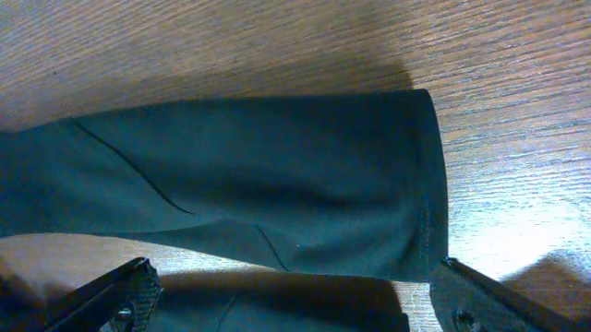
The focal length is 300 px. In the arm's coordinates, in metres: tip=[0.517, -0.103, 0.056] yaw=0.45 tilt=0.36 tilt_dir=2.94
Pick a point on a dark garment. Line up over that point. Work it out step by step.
Dark garment: pixel (286, 183)
Spot straight below the gripper: (323, 216)
Offset right in the picture ≈ -0.020 m
Offset up in the picture ≈ 0.014 m
Picture right, in the arm's axes = (cos(yaw), sin(yaw)) = (cos(0.45), sin(0.45)) = (0.900, 0.435)
Picture up, in the arm's axes = (-sin(yaw), cos(yaw)) = (-0.435, 0.900)
Move = offset right × picture right + offset up × picture up = -0.020 × (0.900, 0.435) + 0.014 × (-0.435, 0.900) = (-0.024, 0.004) m
New position = tip + move = (0.517, -0.103) + (-0.024, 0.004) = (0.493, -0.099) m
Length of the move = √((-0.024)² + 0.004²) = 0.024 m
Already lined up (within 0.02 m)? 0.024 ≥ 0.02, so no
